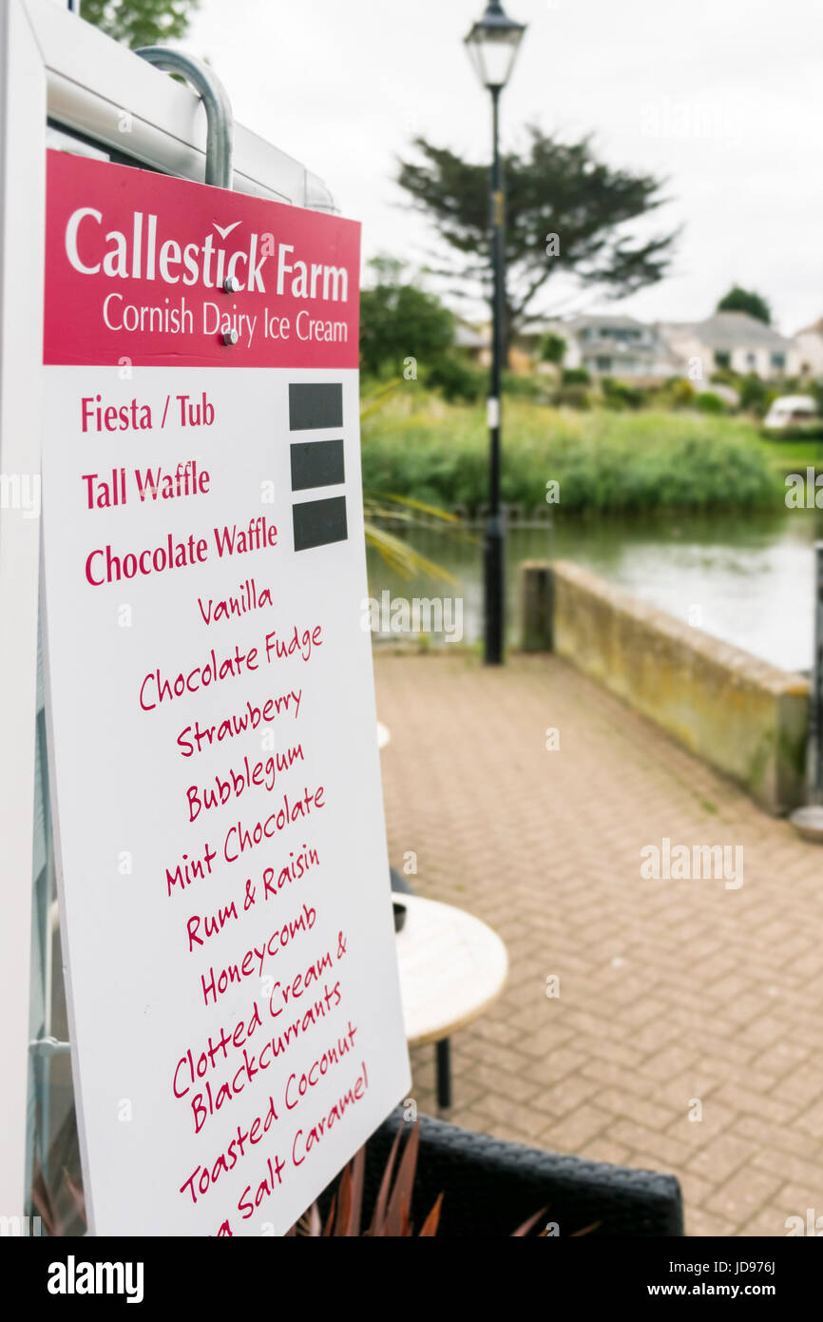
Query: How far away from the viewer does the black wicker chair at (522,1187) sit? [feet]
Result: 9.4ft or so.
